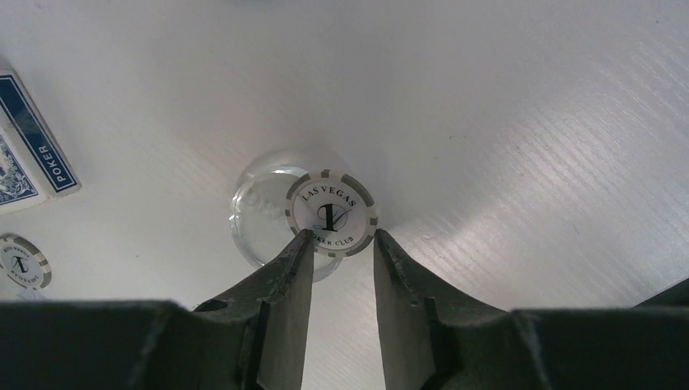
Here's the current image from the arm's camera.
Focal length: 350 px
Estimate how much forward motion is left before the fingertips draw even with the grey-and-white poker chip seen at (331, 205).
~0.7 centimetres

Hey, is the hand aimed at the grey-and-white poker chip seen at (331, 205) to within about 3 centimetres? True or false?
true

